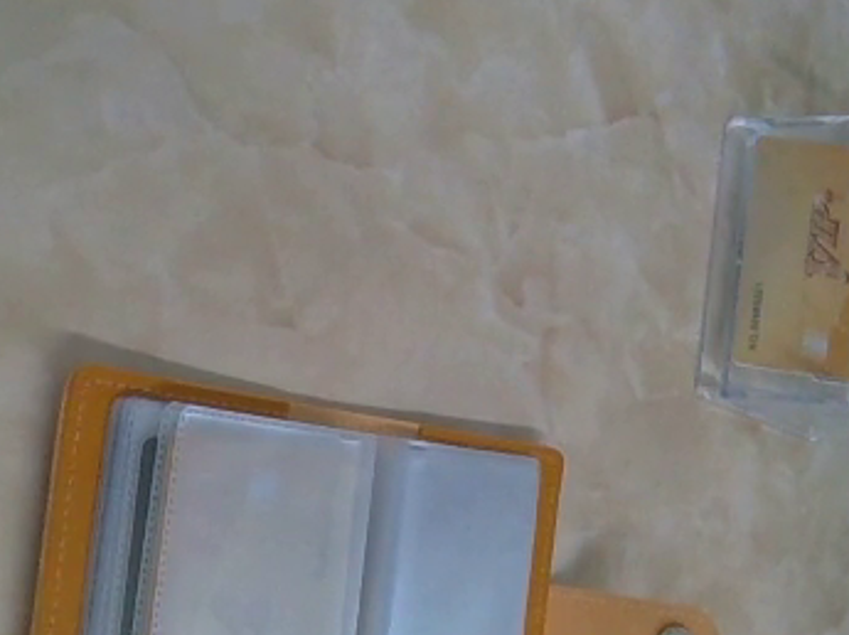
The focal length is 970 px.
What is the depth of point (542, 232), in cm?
29.1
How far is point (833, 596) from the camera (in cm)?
42.1
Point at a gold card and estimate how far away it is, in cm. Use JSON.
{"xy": [828, 205], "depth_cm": 34.7}
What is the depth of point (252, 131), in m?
0.224
